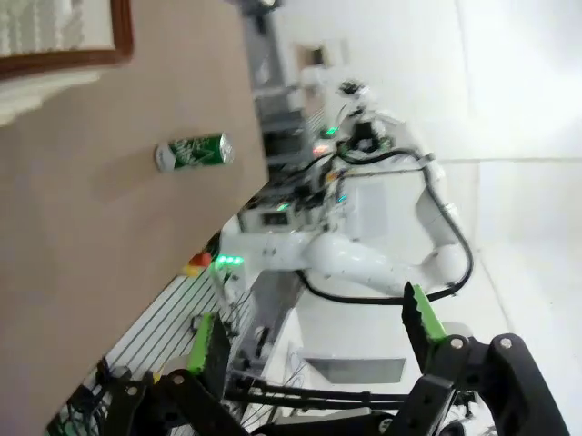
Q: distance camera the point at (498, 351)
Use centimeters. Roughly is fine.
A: It's roughly 8 centimeters from the lens.
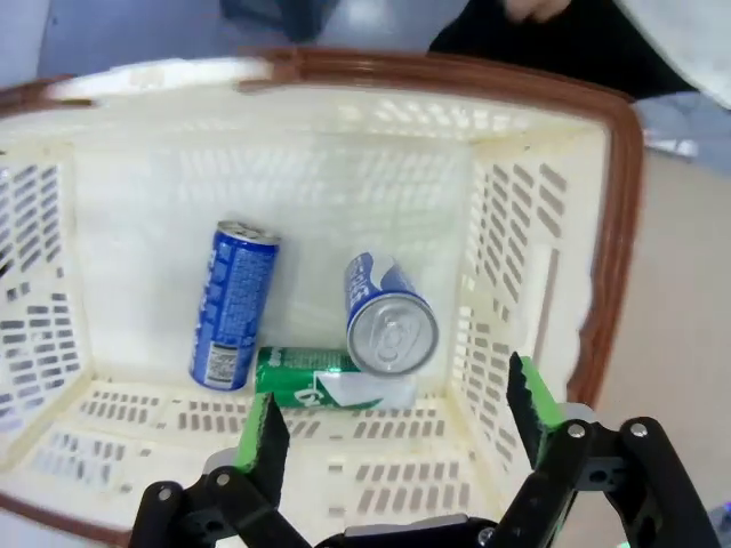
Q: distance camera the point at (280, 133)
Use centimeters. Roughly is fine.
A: It's roughly 31 centimeters from the lens.
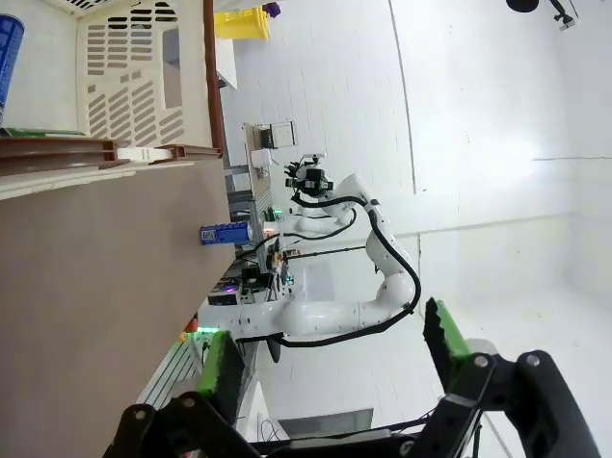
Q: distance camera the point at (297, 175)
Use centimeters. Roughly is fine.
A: It's roughly 113 centimeters from the lens.
